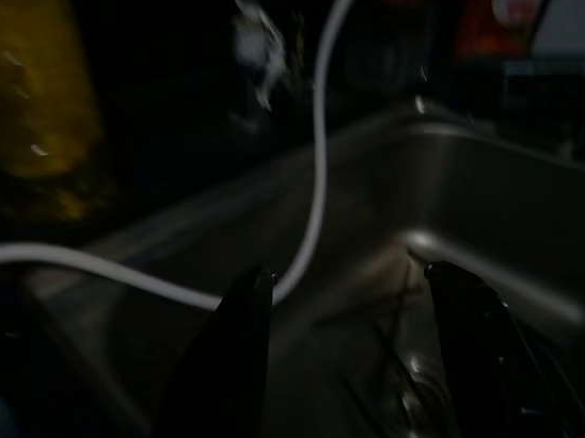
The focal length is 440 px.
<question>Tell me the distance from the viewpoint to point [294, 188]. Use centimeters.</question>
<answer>I'd say 42.6 centimeters.</answer>
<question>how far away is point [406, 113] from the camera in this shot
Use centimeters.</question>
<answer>55.2 centimeters.</answer>
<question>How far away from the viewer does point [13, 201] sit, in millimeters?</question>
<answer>Around 301 millimeters.</answer>
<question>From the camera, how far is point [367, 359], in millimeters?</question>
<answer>Estimated at 479 millimeters.</answer>
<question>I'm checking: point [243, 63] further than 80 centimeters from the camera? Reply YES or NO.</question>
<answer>NO</answer>
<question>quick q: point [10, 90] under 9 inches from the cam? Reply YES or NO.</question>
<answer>NO</answer>
